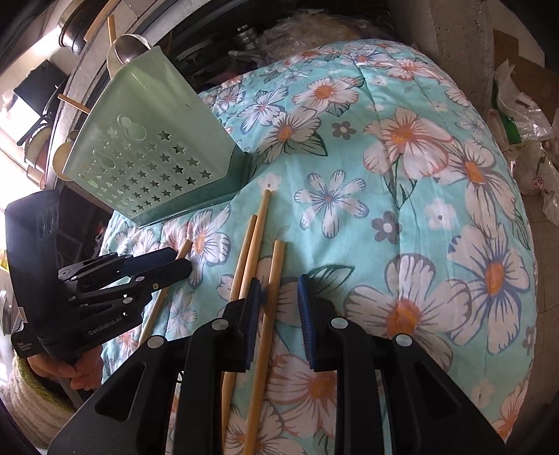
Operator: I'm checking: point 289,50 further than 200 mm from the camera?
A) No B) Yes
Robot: B
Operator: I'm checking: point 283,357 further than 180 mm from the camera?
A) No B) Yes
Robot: A
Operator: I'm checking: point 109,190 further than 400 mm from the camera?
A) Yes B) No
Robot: B
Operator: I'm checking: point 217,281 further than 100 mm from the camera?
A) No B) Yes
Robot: B
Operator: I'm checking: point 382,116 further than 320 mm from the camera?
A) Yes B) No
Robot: B
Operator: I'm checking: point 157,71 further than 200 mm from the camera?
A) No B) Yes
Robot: A
